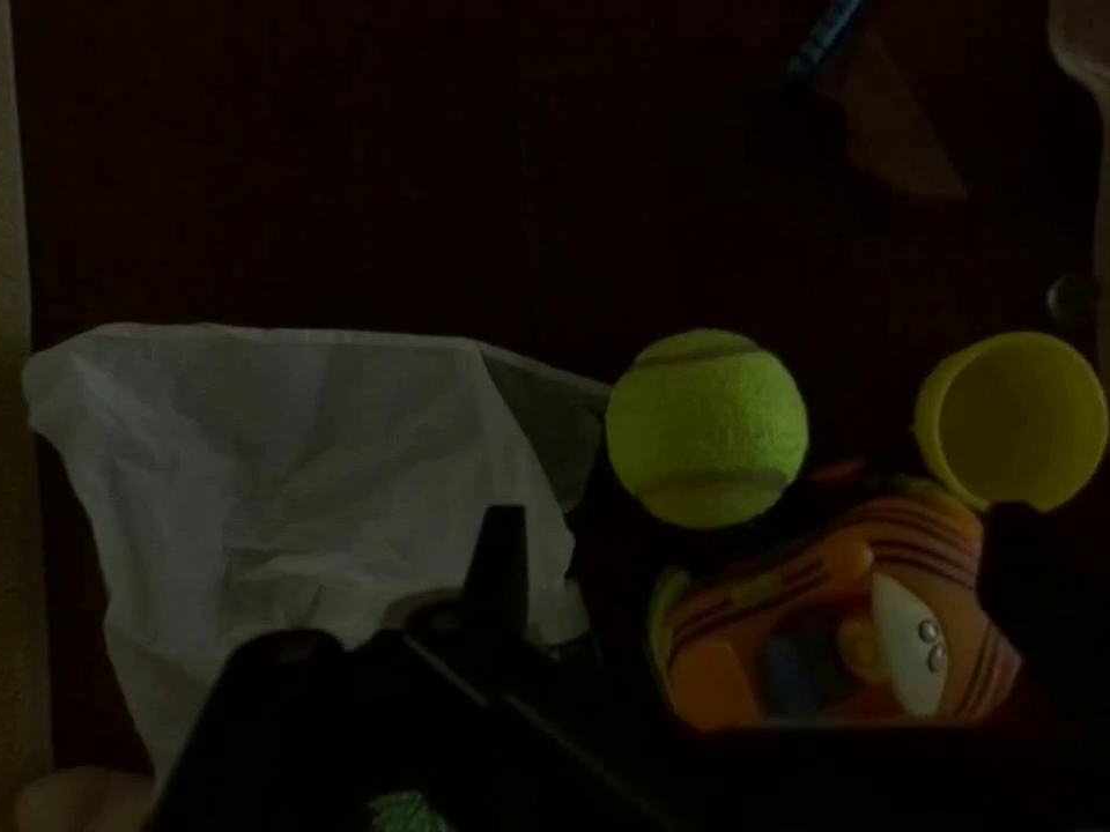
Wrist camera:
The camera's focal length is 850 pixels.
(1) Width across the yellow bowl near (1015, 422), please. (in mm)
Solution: 59 millimeters
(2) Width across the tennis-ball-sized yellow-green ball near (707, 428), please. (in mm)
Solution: 61 millimeters
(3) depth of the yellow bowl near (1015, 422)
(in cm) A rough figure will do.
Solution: 29 centimeters
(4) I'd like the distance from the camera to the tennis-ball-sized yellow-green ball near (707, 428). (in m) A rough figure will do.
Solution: 0.25 meters
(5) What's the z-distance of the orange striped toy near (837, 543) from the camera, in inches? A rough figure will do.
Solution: 10 inches
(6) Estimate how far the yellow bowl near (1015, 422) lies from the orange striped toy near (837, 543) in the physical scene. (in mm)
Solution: 80 millimeters
